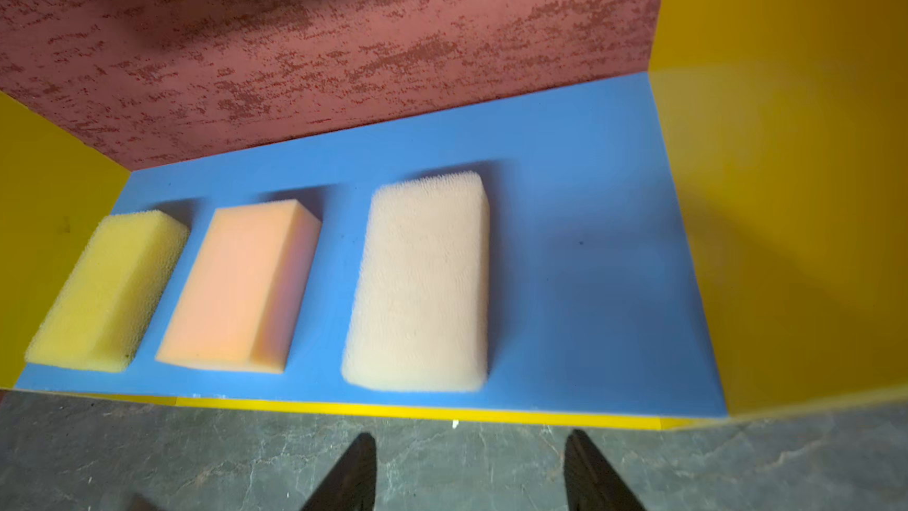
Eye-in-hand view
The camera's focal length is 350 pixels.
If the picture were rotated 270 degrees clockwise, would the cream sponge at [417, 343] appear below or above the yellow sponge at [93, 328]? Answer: Above.
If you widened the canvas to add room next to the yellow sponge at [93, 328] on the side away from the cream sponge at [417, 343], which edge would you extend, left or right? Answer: Left.
